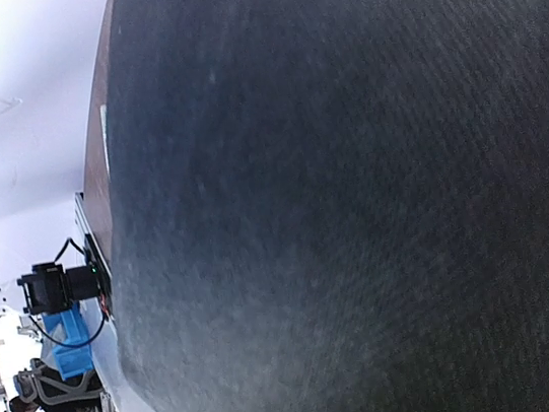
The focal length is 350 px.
How far is the surface at <82, 354> away from the surface at <99, 188>?
Answer: 616 millimeters.
Looking at this photo, what's the depth of the surface at <26, 126>?
Answer: 504 millimeters.
Of the surface at <82, 354> and the surface at <99, 188>, which has the smaller depth?
Answer: The surface at <99, 188>.
Report the depth value at the surface at <2, 364>.
Answer: 2701 millimeters.
Measure the straight-line distance from the surface at <2, 364> to the surface at <32, 335>.
Answer: 536 millimeters.
How far back from the lens is the surface at <55, 204>?
Answer: 640 millimeters.
